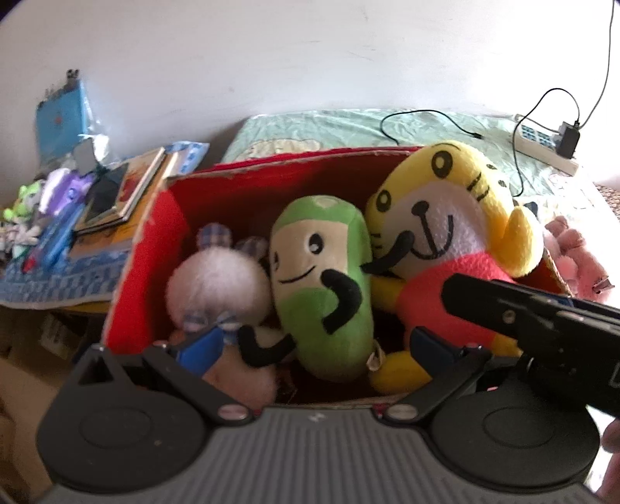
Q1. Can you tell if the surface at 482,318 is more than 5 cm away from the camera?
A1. yep

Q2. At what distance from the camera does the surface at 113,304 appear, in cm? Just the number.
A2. 15.0

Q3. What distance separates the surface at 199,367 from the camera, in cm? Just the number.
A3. 10.6

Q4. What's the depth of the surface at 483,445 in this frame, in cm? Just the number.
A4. 4.3

